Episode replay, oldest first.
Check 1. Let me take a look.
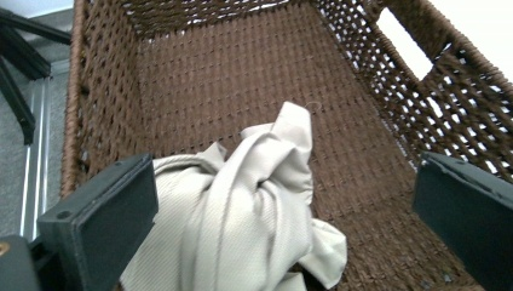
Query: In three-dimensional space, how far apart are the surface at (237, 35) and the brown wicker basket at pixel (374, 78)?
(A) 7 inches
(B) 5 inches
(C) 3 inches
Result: A
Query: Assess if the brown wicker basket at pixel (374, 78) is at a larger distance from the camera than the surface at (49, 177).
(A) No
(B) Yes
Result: A
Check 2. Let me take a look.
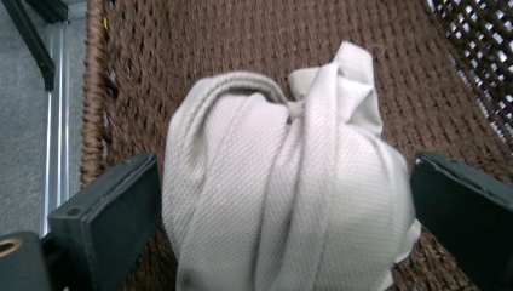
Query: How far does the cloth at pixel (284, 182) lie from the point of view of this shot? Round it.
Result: 3 inches
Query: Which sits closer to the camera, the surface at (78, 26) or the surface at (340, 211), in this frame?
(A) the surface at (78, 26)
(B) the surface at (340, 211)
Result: B
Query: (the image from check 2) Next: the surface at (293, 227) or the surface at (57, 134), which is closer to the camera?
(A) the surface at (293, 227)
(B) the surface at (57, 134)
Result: A
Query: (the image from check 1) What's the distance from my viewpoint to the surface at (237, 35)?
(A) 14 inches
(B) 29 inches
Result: A
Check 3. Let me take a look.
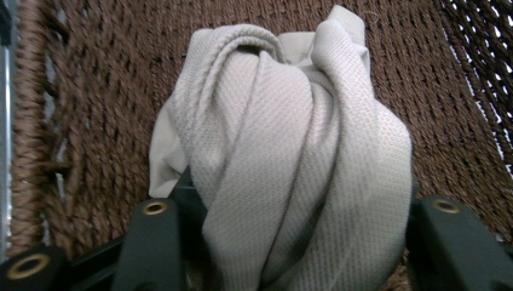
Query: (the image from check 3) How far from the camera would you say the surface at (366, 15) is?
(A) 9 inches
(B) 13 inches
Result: A
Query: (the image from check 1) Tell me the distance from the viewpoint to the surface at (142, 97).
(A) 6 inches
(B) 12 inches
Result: B
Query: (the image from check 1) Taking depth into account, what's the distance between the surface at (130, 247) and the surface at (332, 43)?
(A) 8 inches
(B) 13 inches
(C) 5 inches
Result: B
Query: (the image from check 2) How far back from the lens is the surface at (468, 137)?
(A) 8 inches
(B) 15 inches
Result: A
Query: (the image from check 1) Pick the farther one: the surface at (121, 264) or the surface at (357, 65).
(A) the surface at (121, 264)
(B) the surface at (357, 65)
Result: B
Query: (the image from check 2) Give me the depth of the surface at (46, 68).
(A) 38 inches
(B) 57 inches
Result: A
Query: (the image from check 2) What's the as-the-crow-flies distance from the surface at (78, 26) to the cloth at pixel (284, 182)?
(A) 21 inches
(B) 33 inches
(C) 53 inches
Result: C
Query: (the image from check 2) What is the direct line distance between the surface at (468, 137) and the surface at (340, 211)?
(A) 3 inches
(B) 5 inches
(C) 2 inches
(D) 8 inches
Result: D
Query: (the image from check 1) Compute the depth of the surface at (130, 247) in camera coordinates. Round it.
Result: 3 inches
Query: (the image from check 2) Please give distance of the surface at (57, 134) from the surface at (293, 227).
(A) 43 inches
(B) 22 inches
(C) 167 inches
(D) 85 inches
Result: A
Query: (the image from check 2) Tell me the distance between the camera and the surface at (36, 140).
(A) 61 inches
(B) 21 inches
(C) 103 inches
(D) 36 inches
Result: D
